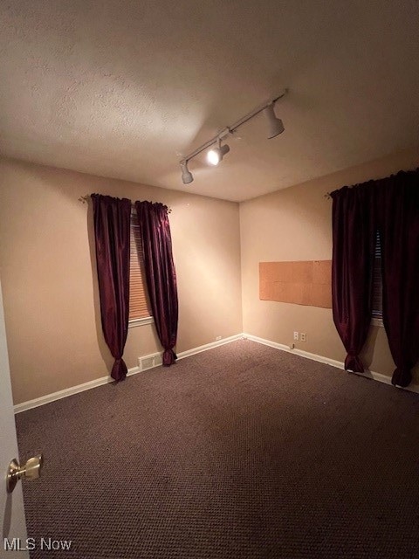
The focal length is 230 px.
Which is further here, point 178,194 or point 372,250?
point 178,194

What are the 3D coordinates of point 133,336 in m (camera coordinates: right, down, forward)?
(-0.97, 0.73, 2.97)

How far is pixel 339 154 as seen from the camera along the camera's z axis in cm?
238

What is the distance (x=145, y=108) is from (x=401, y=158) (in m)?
2.52

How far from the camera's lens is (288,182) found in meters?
3.14

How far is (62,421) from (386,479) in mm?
2545

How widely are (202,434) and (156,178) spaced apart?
275 cm

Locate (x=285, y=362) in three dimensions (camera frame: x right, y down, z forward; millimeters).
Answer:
(1024, 1131, 3135)

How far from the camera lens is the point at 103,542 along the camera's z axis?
1.17 metres

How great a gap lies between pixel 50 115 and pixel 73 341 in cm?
211

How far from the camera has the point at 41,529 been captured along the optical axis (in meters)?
1.23

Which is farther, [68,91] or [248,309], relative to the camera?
[248,309]

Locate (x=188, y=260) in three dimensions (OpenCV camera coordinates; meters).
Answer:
(-0.32, -0.28, 3.46)

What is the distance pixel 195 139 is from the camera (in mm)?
1980

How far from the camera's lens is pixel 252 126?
1.82 m

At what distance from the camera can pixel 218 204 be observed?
150 inches

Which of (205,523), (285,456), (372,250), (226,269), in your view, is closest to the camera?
(205,523)

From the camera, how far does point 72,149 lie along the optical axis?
2.09 meters

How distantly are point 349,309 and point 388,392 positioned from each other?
90 centimetres

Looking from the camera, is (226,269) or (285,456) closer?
(285,456)

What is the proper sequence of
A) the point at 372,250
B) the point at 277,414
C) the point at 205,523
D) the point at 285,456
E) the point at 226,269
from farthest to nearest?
the point at 226,269, the point at 372,250, the point at 277,414, the point at 285,456, the point at 205,523

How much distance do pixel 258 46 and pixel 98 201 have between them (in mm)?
2101

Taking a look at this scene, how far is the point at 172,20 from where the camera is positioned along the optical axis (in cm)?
103
